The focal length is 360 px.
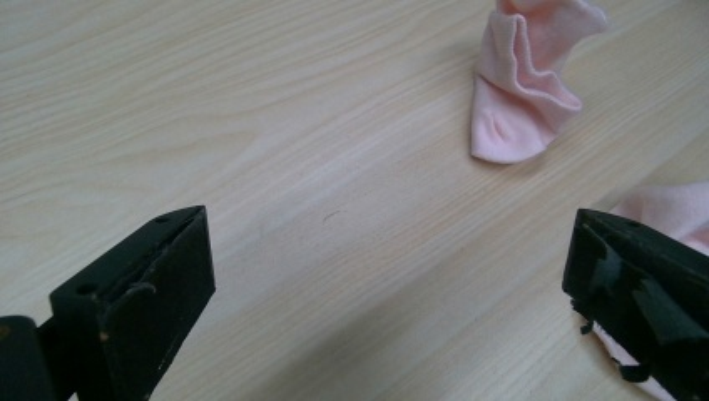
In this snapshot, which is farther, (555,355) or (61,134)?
(61,134)

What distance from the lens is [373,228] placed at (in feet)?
0.55

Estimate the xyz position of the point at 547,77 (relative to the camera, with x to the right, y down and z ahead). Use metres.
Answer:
(0.098, -0.063, 0.183)

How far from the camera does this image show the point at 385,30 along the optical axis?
229 mm

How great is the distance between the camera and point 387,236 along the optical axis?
166mm

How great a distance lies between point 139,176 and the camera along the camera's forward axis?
0.17 m

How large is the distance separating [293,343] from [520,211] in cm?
12.3

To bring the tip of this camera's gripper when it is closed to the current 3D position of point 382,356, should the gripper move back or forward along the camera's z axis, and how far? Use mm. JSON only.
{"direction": "forward", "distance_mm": 30}

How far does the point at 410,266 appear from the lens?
16.1cm

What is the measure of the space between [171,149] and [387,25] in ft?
0.49

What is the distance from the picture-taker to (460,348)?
148 millimetres

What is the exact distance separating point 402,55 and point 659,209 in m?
0.15

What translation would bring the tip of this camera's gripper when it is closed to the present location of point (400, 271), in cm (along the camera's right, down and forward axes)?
(1.0, 2.4, 4.6)

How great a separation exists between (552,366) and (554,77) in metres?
0.14

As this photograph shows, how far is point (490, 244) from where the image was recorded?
169 millimetres

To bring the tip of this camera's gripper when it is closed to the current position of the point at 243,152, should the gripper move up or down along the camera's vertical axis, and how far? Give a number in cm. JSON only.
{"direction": "up", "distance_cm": 3.1}

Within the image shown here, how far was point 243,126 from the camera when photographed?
186 millimetres

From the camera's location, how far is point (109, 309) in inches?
2.23

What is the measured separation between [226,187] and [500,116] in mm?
145

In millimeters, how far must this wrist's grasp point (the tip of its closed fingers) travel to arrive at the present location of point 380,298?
52

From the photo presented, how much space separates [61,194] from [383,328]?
153 mm

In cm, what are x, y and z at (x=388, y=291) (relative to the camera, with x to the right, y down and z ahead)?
(1.5, 3.9, 15.5)

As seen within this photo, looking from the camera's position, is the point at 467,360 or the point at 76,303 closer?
the point at 76,303

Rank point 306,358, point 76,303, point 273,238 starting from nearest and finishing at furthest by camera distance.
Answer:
point 76,303
point 306,358
point 273,238

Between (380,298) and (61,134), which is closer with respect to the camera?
(380,298)

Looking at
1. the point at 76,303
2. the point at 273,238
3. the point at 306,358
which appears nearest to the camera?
the point at 76,303

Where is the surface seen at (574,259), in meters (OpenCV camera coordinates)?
(0.051, 0.014, 0.084)
